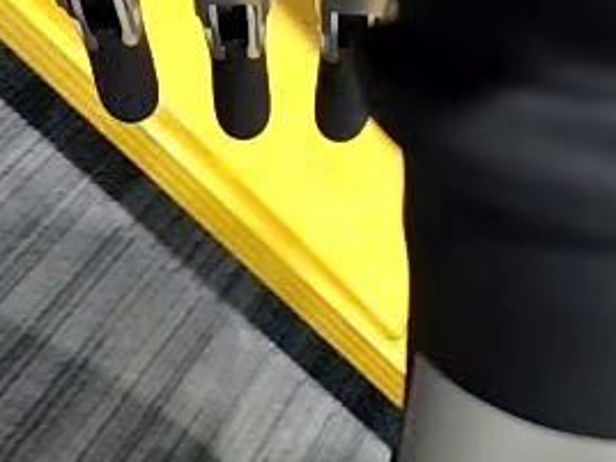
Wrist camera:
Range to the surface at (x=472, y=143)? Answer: 64mm
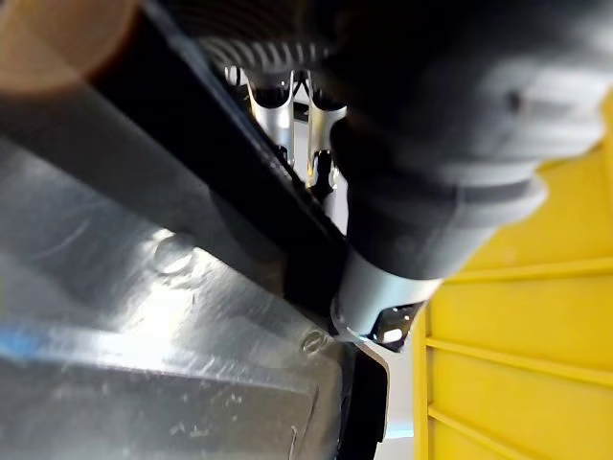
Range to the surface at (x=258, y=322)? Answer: 103mm
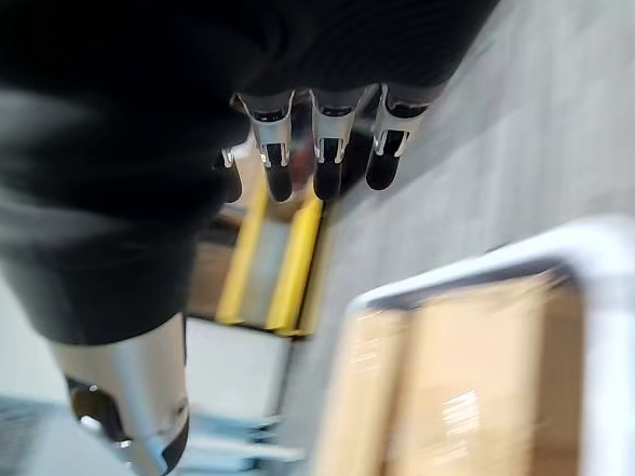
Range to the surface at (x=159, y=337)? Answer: 77mm
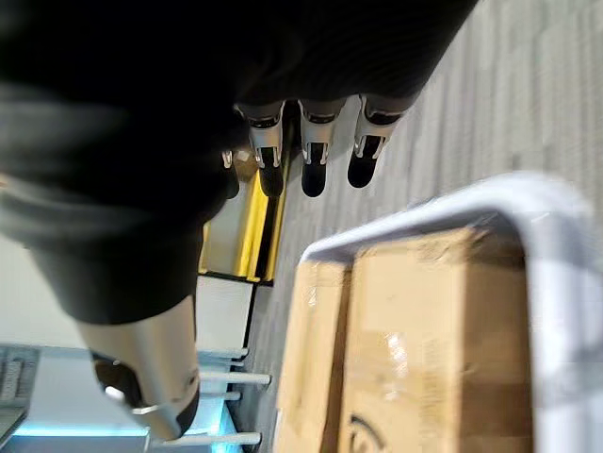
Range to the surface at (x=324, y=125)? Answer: 140mm
